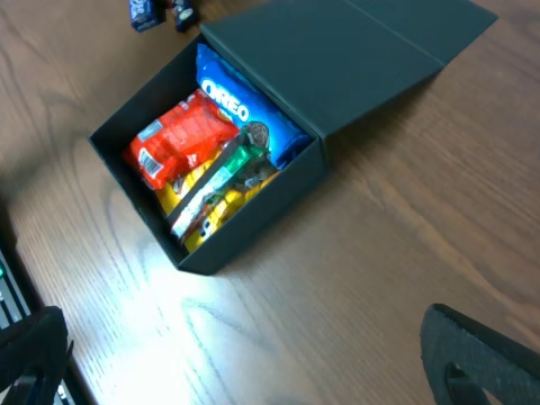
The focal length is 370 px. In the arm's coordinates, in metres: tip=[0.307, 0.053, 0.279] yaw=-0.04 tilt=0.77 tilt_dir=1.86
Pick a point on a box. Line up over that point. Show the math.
Box: at (333, 54)
Spot straight below the gripper: (326, 318)
Error right in the picture ~ 0.027 m
Error up in the picture ~ 0.269 m
Picture right, in the arm's axes = (cos(yaw), sin(yaw)) = (cos(-0.04), sin(-0.04)) = (0.999, -0.040)
Picture up, in the arm's axes = (-sin(yaw), cos(yaw)) = (0.040, 0.999)
Move = error right * picture right + error up * picture up = 0.027 * (0.999, -0.040) + 0.269 * (0.040, 0.999) = (0.038, 0.268) m
Target = tip + move = (0.307, 0.053) + (0.038, 0.268) = (0.345, 0.321) m
Distance to move = sqrt(0.038**2 + 0.268**2) = 0.271 m
Lined up before the move (within 0.02 m)? 0.271 >= 0.02, so no
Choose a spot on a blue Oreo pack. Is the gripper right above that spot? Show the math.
Blue Oreo pack: at (255, 114)
Spot straight below the gripper: (326, 318)
Error right in the picture ~ -0.051 m
Error up in the picture ~ 0.192 m
Picture right, in the arm's axes = (cos(yaw), sin(yaw)) = (cos(-0.04), sin(-0.04)) = (0.999, -0.040)
Picture up, in the arm's axes = (-sin(yaw), cos(yaw)) = (0.040, 0.999)
Move = error right * picture right + error up * picture up = -0.051 * (0.999, -0.040) + 0.192 * (0.040, 0.999) = (-0.043, 0.194) m
Target = tip + move = (0.307, 0.053) + (-0.043, 0.194) = (0.264, 0.247) m
Distance to move = sqrt((-0.043)**2 + 0.194**2) = 0.199 m
Lined up (within 0.02 m)? 0.199 >= 0.02, so no
